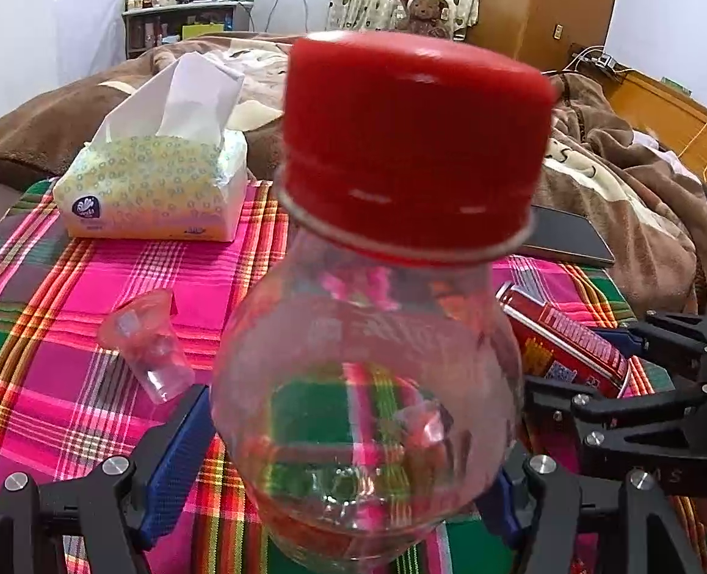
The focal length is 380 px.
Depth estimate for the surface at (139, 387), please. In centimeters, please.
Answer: Roughly 15.8 cm.
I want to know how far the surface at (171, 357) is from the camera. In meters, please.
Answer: Roughly 0.158 m.
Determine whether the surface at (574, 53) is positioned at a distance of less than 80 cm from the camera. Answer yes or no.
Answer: No.
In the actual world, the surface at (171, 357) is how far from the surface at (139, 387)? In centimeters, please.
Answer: Roughly 2.6 cm.
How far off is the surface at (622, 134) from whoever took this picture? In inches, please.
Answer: Roughly 35.3 in.
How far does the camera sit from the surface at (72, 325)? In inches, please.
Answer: Roughly 6.8 in.
